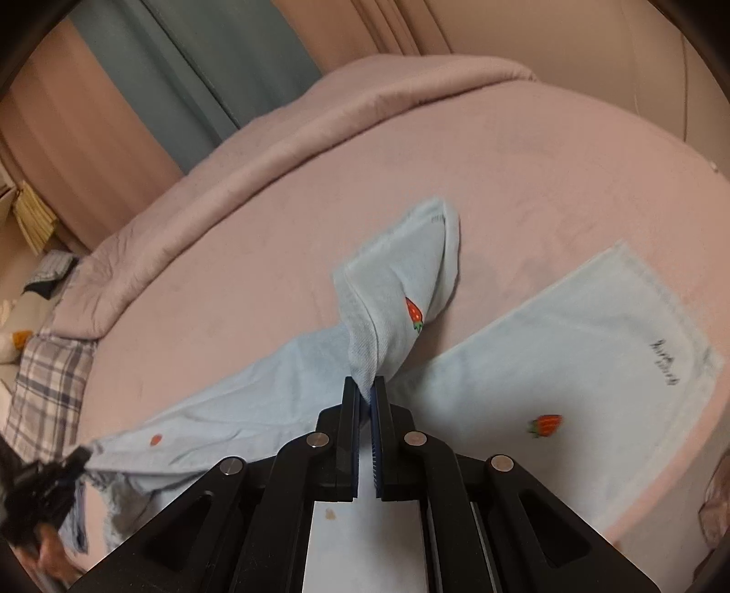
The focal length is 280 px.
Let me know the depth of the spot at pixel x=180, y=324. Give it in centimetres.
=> 35.0
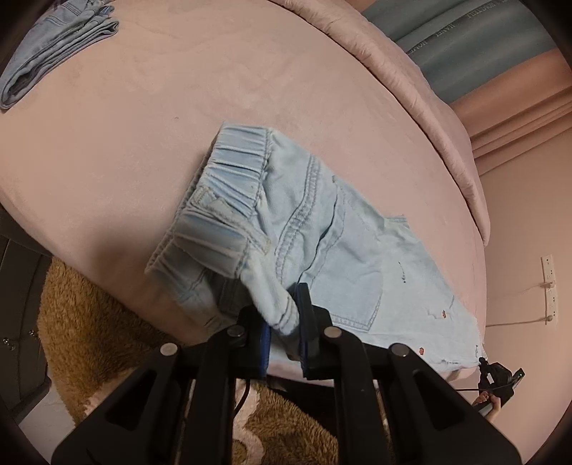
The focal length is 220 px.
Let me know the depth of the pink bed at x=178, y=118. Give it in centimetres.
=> 16.0
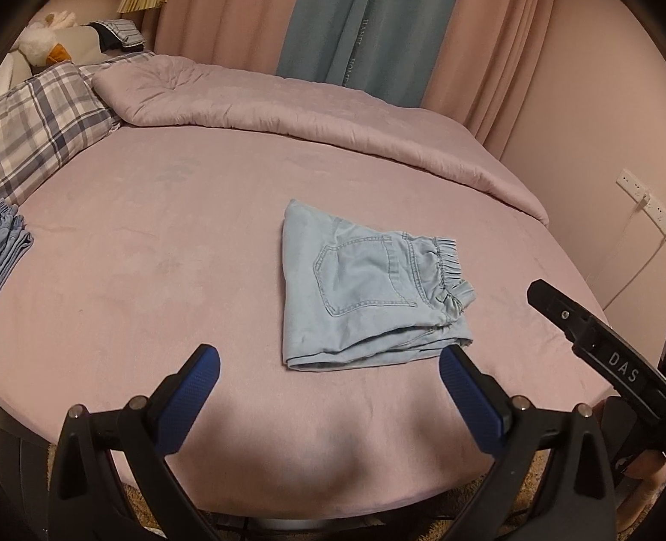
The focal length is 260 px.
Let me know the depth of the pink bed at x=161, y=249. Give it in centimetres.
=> 26.2
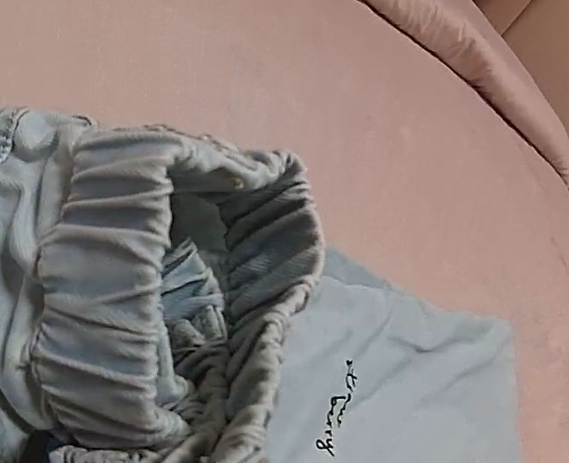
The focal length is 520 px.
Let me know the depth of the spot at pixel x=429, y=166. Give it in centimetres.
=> 39.5
